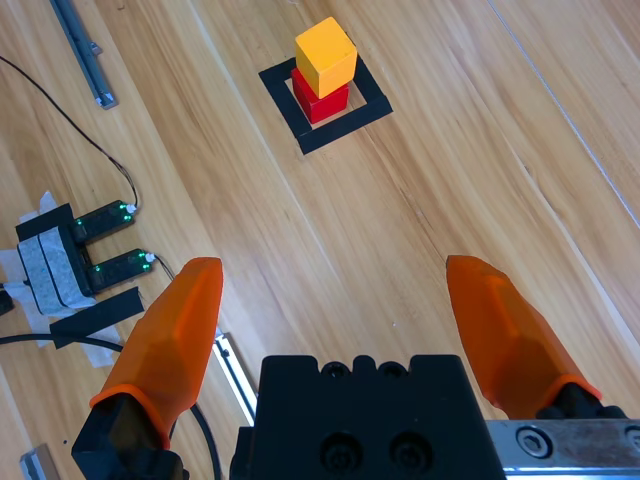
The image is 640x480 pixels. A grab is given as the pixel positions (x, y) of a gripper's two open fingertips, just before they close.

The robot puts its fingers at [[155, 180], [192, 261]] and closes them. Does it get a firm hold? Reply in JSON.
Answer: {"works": false, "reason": "misses"}

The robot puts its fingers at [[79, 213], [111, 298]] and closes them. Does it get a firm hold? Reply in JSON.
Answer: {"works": true}

